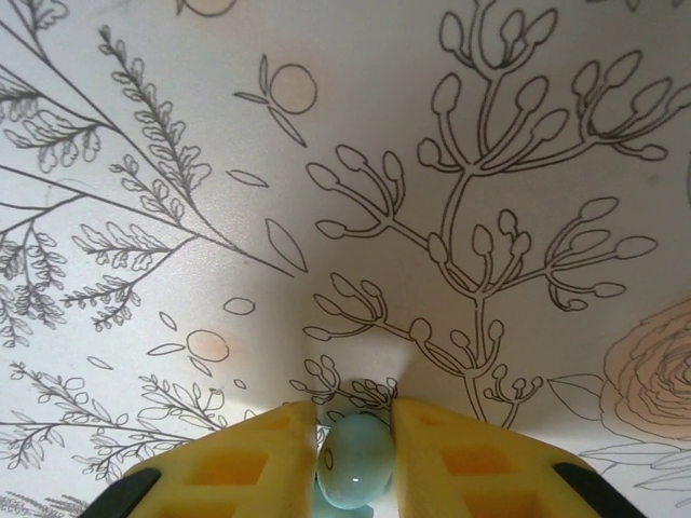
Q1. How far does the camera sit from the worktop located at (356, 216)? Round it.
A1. Around 0.07 meters.

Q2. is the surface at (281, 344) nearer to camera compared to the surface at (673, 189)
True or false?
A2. False.

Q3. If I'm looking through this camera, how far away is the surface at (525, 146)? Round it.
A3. Around 0.06 meters.

